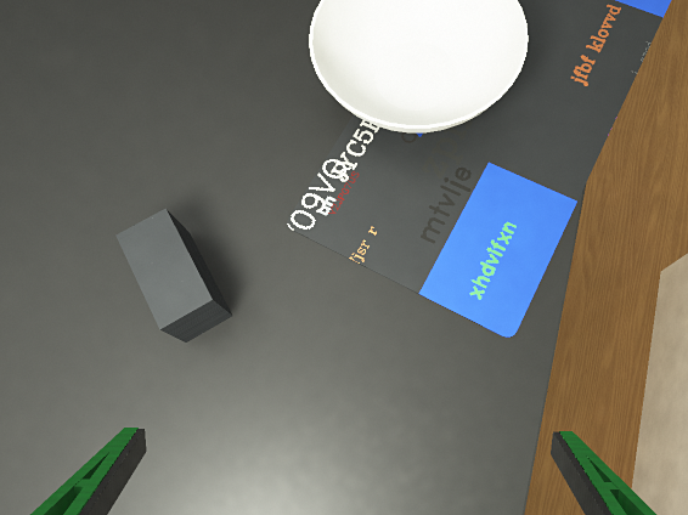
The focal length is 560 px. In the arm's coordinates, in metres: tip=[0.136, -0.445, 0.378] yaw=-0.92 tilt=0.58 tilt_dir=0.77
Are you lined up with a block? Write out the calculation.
Block: at (173, 277)
Going straight down, the gripper lands at: (383, 446)
Offset right in the picture ≈ -0.161 m
Offset up in the picture ≈ 0.122 m
Picture right, in the arm's axes = (cos(yaw), sin(yaw)) = (cos(-0.92), sin(-0.92)) = (0.606, -0.796)
Picture up, in the arm's axes = (-sin(yaw), cos(yaw)) = (0.796, 0.606)
Move = offset right * picture right + offset up * picture up = -0.161 * (0.606, -0.796) + 0.122 * (0.796, 0.606) = (0.000, 0.202) m
New position = tip + move = (0.136, -0.445) + (0.000, 0.202) = (0.136, -0.243) m
Distance to move = sqrt(0.000^2 + 0.202^2) = 0.202 m
Lined up (within 0.02 m)? 0.202 >= 0.02, so no
